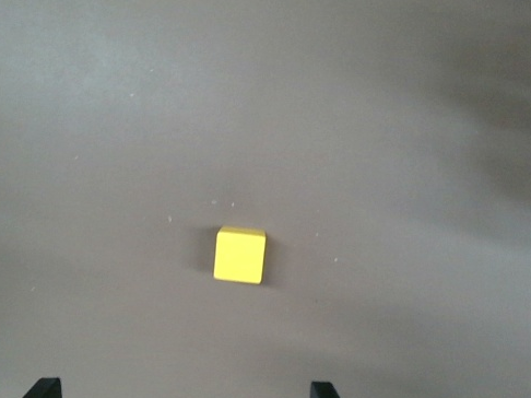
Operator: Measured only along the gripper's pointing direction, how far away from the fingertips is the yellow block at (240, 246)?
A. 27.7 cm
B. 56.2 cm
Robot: A.
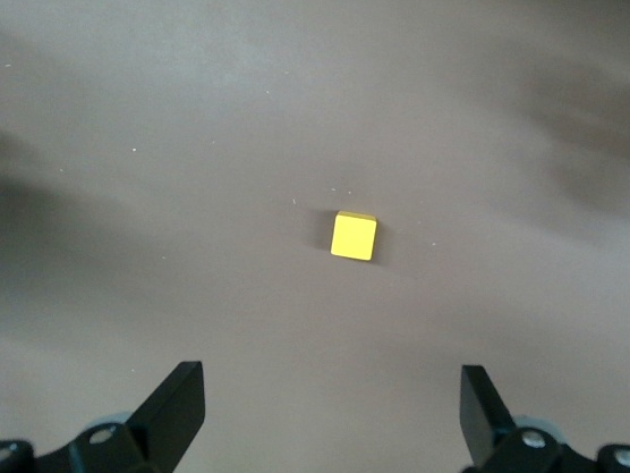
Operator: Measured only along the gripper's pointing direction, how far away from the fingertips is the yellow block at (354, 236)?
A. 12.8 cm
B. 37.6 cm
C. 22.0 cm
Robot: B.
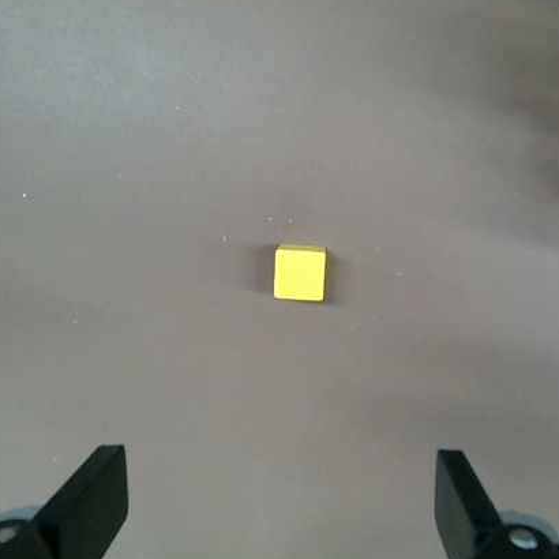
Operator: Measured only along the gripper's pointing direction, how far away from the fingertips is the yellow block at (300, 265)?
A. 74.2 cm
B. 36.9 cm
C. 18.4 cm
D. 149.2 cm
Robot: B.
